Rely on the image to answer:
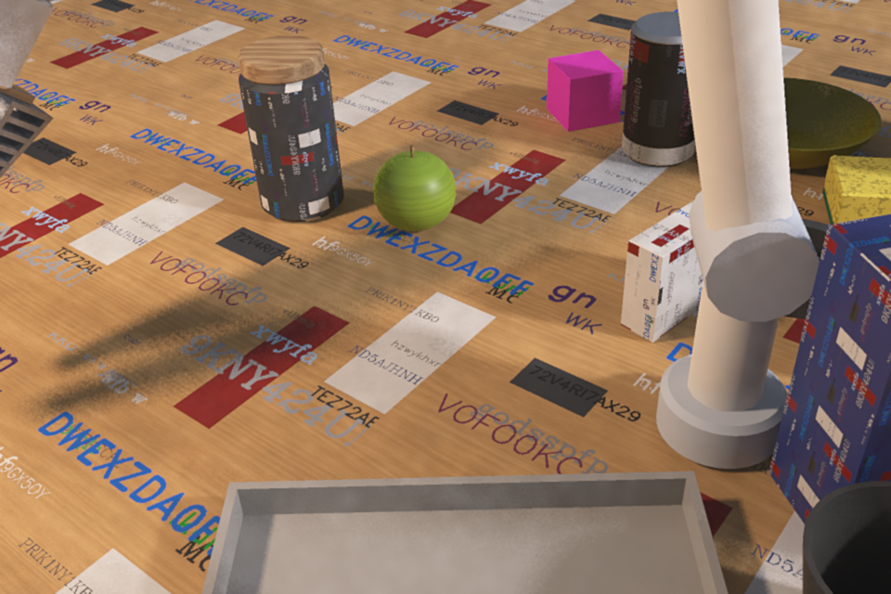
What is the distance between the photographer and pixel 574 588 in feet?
1.621

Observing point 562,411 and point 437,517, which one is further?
point 562,411

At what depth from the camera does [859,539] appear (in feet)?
1.501

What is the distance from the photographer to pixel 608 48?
1.074 metres

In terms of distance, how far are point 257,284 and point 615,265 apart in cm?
27.8

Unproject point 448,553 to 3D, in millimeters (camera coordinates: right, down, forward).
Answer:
(2, 140, 515)

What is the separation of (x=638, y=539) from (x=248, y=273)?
37.7cm

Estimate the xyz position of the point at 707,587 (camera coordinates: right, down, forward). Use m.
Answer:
(0.134, 0.148, 0.481)

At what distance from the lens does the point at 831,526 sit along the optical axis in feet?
1.465

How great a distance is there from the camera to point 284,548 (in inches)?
20.58

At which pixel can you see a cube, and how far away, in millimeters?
[584, 90], 892 millimeters

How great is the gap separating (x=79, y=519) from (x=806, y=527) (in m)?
0.396

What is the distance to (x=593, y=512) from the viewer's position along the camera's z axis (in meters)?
0.534

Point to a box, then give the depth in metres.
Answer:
[662, 277], 0.623 metres

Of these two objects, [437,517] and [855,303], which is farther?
[437,517]

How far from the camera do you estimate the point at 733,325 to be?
0.513 meters

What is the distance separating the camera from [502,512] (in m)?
0.537

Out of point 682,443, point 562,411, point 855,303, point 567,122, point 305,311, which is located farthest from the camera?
point 567,122

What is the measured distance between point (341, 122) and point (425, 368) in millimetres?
391
